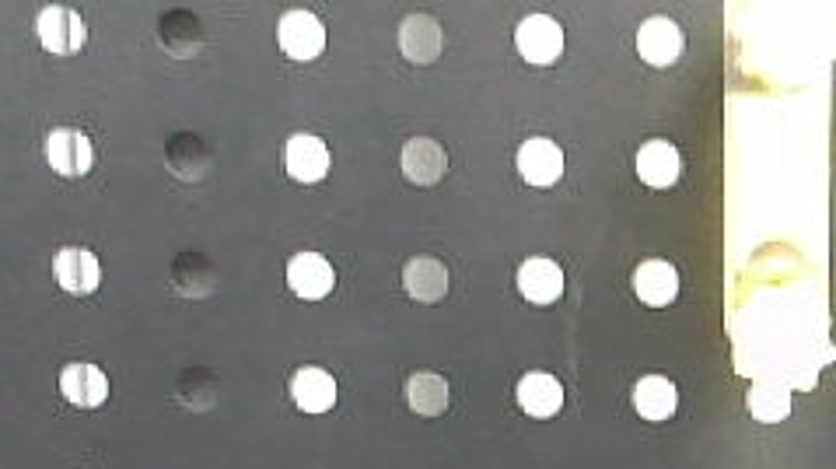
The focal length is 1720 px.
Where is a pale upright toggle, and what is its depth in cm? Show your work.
Location: (774, 201)
Edges: (724, 196), (829, 198)
Size in pixels = √((829 − 724)² + (198 − 196)²) = 105 px
Actual size ≈ 1.4 cm
Depth = focal length × actual size ÷ size in pixels = 1720 × 1.4 ÷ 105 = 22.9 cm
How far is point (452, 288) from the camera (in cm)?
23.7
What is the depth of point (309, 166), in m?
0.234
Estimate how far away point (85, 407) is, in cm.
24.2
